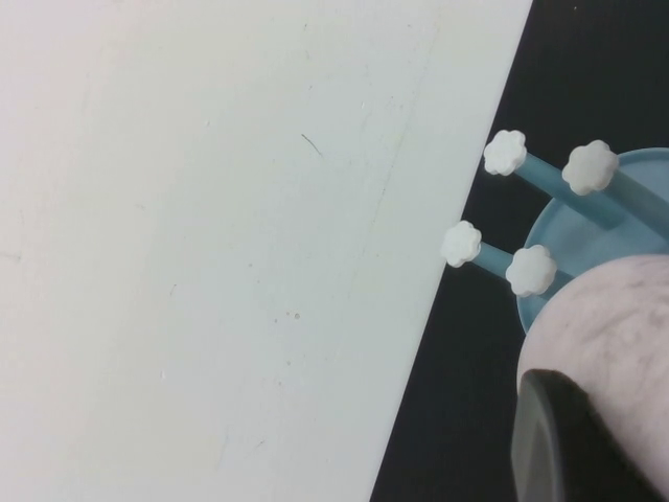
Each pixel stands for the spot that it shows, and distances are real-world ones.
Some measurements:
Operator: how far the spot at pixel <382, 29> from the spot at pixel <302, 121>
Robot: 11.8 cm
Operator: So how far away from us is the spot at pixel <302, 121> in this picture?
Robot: 53.9 cm
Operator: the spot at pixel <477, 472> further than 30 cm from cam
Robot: yes
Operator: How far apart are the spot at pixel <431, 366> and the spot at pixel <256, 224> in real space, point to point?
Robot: 22.2 cm
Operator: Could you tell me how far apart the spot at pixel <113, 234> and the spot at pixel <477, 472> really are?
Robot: 34.1 cm
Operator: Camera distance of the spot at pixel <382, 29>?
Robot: 57.3 cm
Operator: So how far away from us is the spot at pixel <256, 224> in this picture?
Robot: 52.6 cm
